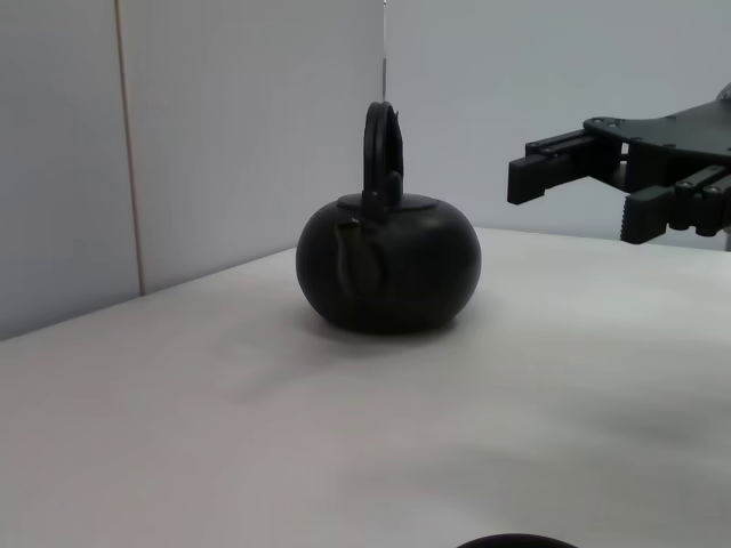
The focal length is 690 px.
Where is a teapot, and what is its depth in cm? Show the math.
Pixel: (390, 259)
Edges: (337, 201), (479, 277)
Apparent span = sqrt((479 - 337)^2 + (277 - 201)^2) = 161 px
Real span ≈ 11.6 cm
Distance from the camera = focal length * real span / apparent span = 690 * 11.6 / 161 = 49.7 cm
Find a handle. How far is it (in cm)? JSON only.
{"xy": [382, 143], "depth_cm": 46.9}
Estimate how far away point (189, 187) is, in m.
0.62
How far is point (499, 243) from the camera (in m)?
0.78
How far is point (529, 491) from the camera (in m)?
0.30
